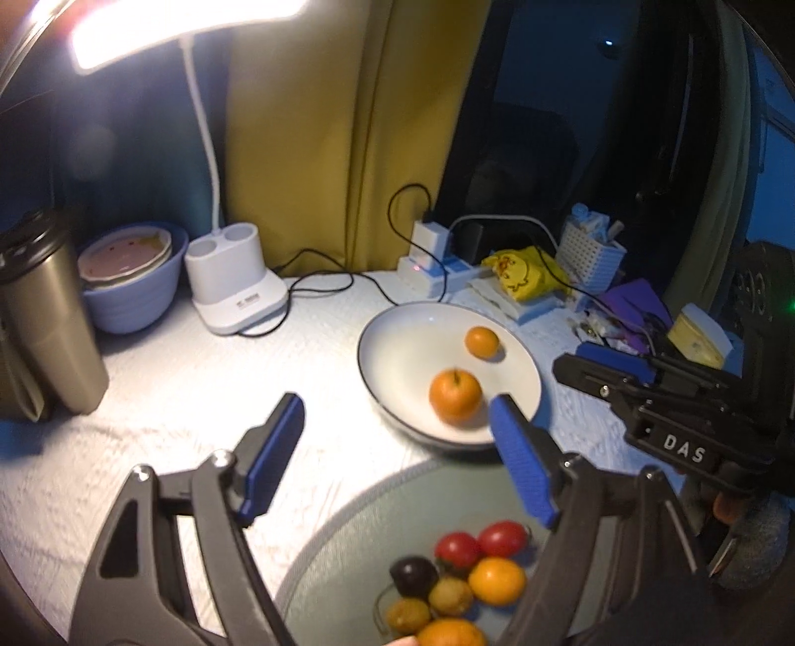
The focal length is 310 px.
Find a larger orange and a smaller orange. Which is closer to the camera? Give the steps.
Larger orange: at (455, 395), depth: about 23.0 cm
Smaller orange: at (481, 342), depth: about 30.0 cm
Compare the depths: 23.0 < 30.0
Closer to the camera: larger orange
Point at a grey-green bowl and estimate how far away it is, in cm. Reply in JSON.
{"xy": [338, 557], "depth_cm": 14.6}
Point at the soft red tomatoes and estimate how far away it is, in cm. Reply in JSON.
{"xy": [484, 543], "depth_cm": 14.8}
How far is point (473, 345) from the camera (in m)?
0.305
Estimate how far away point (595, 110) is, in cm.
46.2
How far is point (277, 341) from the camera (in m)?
0.290
